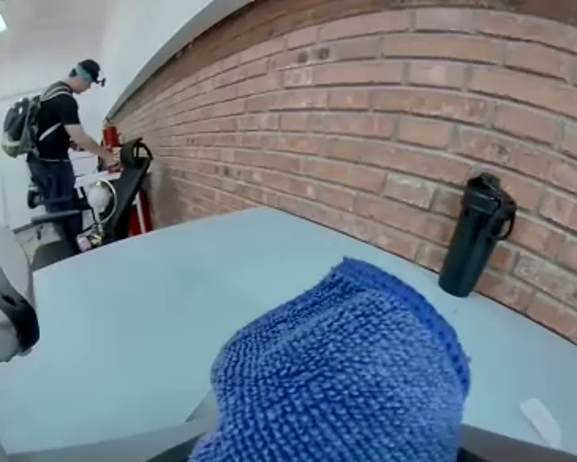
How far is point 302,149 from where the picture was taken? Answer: Approximately 67.3 centimeters.
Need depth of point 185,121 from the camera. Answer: Roughly 122.2 centimeters from the viewpoint.
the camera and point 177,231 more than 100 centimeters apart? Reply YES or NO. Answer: NO
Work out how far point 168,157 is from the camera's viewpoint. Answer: Looks like 152.1 centimeters.
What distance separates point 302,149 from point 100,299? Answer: The distance is about 58.2 centimeters.
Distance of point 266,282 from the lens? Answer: Its depth is about 39.3 centimeters.
